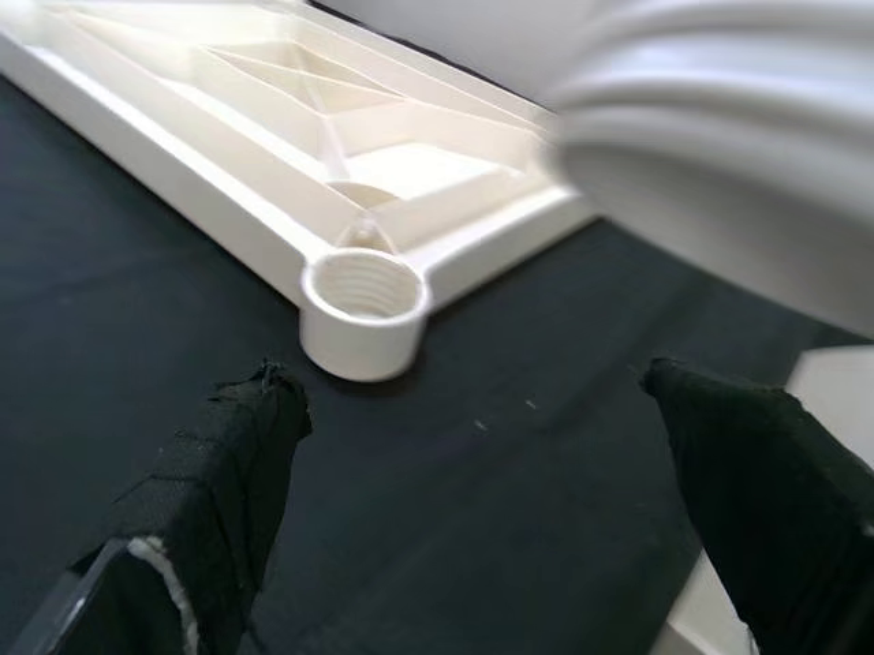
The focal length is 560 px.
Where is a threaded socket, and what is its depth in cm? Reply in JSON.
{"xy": [362, 303], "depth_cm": 24.2}
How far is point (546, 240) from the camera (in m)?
0.34
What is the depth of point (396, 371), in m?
0.23
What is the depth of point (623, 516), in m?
0.20
